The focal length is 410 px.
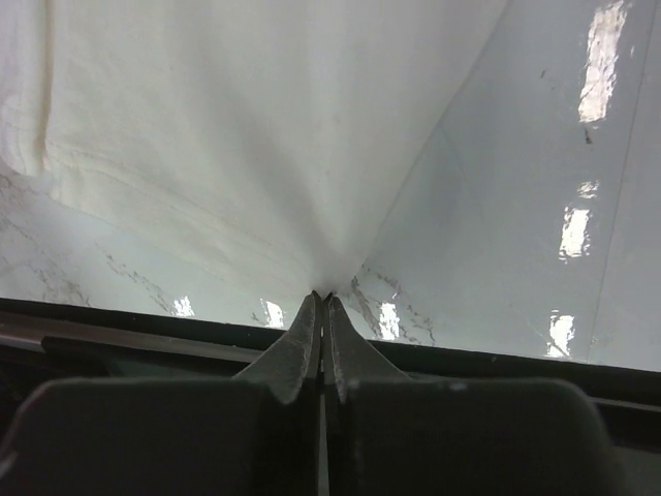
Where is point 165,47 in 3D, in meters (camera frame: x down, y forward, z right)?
(-0.065, 0.129, -0.053)

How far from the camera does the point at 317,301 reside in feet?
0.451

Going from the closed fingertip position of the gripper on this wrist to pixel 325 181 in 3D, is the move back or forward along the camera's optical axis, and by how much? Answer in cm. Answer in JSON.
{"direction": "back", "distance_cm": 1.8}

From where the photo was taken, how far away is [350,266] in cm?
14.5

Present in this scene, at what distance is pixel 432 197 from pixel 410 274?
0.029 meters

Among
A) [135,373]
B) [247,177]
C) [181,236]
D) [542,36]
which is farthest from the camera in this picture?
[135,373]

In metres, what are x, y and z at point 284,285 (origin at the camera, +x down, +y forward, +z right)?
(0.015, 0.160, -0.017)

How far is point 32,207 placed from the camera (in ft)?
0.620

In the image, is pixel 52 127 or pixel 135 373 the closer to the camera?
pixel 52 127

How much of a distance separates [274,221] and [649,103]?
0.366ft

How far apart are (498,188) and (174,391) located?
4.15 inches

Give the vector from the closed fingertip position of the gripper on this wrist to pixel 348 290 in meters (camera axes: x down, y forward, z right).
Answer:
(-0.005, 0.002, 0.009)

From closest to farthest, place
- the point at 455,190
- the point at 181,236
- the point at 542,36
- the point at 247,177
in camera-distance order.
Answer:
the point at 542,36 → the point at 455,190 → the point at 247,177 → the point at 181,236

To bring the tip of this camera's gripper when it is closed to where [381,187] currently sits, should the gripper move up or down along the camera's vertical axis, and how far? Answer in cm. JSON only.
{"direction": "up", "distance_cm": 4.0}

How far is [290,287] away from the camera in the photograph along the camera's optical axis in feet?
0.525

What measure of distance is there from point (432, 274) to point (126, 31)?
0.129 meters

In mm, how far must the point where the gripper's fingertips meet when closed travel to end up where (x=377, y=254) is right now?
28

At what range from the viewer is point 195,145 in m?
0.143

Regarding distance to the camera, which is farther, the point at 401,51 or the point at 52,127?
the point at 52,127

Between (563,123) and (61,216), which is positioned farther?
(61,216)

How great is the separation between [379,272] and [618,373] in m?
0.084

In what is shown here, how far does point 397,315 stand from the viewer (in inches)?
5.86

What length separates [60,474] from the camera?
0.096 feet

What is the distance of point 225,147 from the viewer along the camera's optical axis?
13.9cm

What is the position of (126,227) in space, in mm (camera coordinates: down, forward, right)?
(-9, 174, -88)

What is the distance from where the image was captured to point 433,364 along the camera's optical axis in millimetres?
154

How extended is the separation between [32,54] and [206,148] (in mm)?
73
